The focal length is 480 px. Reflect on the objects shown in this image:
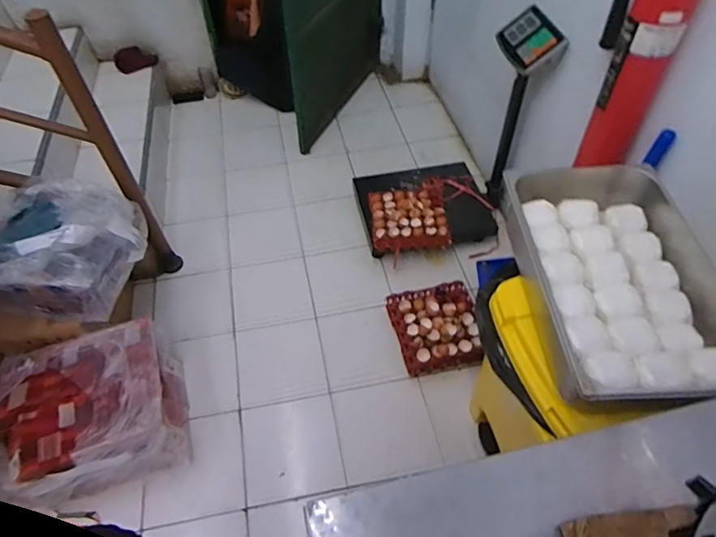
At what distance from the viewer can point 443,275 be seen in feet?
6.038

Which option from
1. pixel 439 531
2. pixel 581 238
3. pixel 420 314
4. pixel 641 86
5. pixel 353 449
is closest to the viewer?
pixel 439 531

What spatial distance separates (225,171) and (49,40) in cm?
121.1

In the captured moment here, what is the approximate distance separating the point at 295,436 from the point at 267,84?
6.371 ft

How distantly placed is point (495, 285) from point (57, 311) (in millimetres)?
1244

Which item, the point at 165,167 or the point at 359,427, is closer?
the point at 359,427

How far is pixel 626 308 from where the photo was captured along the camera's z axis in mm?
881

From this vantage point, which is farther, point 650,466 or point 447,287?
point 447,287

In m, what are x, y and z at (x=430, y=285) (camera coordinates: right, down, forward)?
(0.267, 0.061, 1.799)

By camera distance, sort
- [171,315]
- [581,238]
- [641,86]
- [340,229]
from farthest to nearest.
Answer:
[340,229] > [171,315] > [641,86] > [581,238]

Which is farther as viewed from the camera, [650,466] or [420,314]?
[420,314]

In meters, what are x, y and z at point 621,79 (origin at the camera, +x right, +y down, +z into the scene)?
(0.596, -0.429, 1.125)

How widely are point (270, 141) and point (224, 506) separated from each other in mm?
1749

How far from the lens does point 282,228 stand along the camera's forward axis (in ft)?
6.919

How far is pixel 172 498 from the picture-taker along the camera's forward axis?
1.402 metres

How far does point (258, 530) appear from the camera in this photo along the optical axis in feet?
4.475

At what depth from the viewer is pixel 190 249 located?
2062mm

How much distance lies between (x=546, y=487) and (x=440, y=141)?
197.8 cm

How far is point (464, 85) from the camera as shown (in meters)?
2.259

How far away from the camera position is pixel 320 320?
178.9cm

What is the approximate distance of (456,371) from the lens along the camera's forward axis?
63.68 inches

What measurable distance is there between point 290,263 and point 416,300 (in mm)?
566

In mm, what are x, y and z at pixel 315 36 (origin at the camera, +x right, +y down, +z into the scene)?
(-184, -999, 2077)
